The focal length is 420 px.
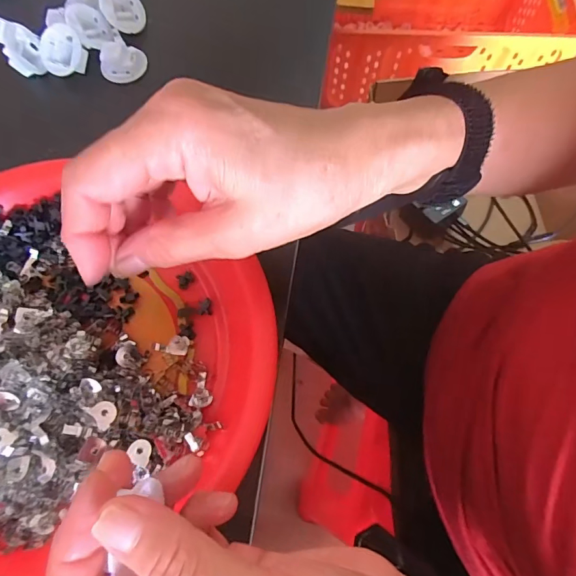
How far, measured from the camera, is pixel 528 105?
0.225 meters

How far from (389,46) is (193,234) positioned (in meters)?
0.974

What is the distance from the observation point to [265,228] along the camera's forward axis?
0.544 feet

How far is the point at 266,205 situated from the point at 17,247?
0.590ft

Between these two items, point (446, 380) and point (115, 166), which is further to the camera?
point (446, 380)

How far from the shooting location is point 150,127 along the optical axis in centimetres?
14.5

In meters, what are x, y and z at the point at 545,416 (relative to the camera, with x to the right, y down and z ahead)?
(0.146, 0.073, 0.240)

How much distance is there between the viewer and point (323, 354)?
1.521 feet

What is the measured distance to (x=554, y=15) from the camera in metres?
1.103

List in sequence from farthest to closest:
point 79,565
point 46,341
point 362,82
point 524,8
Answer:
point 524,8
point 362,82
point 46,341
point 79,565

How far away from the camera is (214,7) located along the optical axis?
48.6 centimetres

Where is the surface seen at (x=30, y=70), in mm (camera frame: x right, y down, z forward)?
(-183, -155, 301)

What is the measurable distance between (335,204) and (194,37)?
45.9 centimetres

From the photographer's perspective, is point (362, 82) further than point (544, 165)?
Yes

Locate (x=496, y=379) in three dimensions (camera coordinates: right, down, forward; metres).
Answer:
(0.140, 0.061, 0.283)

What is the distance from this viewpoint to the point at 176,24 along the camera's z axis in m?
0.498

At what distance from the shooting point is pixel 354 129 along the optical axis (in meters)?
0.172

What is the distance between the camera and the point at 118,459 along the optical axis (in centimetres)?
16.4

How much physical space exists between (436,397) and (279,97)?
1.506 feet

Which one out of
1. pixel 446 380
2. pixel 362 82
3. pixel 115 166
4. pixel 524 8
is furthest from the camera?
pixel 524 8

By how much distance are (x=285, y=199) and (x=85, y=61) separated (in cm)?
24.6

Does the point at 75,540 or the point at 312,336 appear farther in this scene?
the point at 312,336
